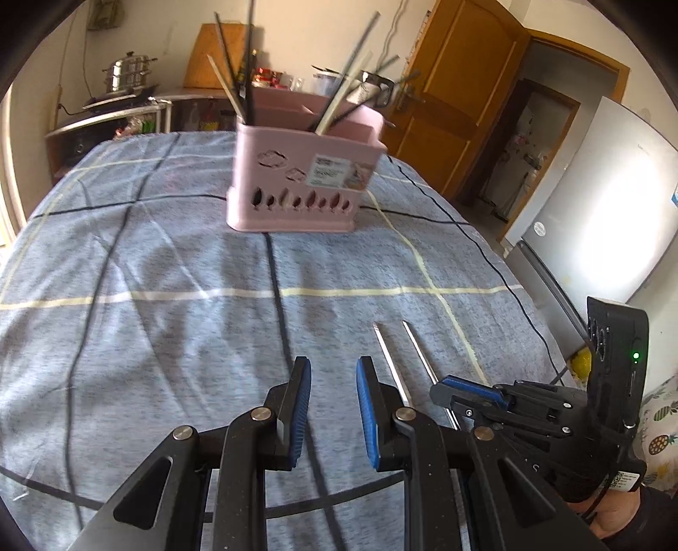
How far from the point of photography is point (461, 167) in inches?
61.43

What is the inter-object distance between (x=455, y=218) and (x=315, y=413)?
0.435 m

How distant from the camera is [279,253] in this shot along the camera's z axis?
0.238 meters

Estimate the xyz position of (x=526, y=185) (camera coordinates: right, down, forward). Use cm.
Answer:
(283.1, -165.9, 284.3)

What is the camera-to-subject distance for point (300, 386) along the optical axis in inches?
3.91

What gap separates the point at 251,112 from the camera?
0.615ft

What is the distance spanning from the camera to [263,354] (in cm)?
17.0

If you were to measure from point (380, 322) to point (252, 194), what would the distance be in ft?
0.555

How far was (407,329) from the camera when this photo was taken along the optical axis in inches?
8.79

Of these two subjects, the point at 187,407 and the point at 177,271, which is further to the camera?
the point at 177,271

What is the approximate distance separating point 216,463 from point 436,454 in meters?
0.066

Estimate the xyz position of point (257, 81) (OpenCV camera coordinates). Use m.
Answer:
(-0.431, -1.181, 1.015)

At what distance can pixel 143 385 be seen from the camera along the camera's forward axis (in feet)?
0.410

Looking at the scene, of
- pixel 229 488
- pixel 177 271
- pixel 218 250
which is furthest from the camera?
pixel 218 250

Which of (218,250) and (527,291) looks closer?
(218,250)

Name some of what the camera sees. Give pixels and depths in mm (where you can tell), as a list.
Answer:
- fridge [602, 212]
- wooden door [457, 97]: 1109 mm
- pink utensil basket [304, 179]: 234 mm

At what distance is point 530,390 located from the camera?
151mm

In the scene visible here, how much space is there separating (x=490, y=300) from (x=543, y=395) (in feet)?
0.592
